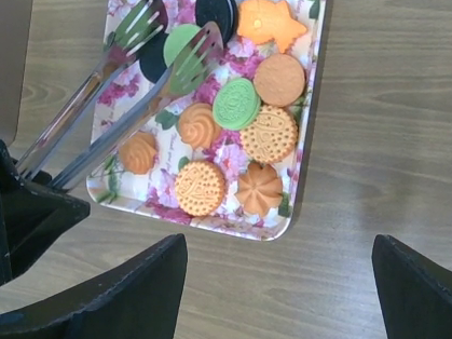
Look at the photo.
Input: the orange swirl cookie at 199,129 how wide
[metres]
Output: 0.033 meters.
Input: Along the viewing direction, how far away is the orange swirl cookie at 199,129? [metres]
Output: 0.361 meters.
